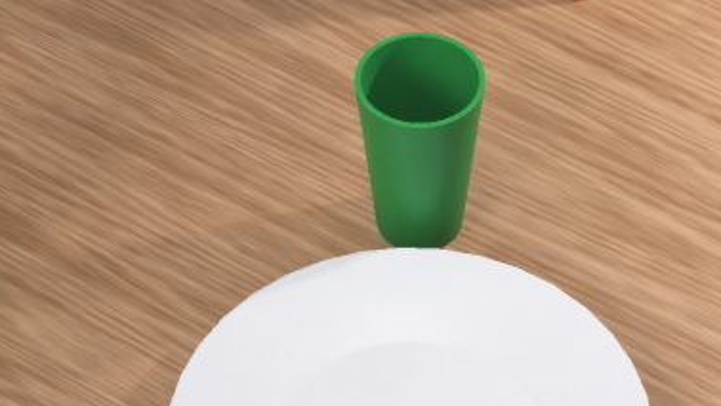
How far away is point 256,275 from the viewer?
1.38 meters

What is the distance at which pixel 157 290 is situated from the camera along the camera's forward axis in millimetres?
1372

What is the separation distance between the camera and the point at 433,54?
134.6 centimetres

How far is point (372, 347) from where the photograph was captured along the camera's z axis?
1.34m

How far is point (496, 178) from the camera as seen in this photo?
142.0 centimetres

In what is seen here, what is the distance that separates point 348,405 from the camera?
1316 mm
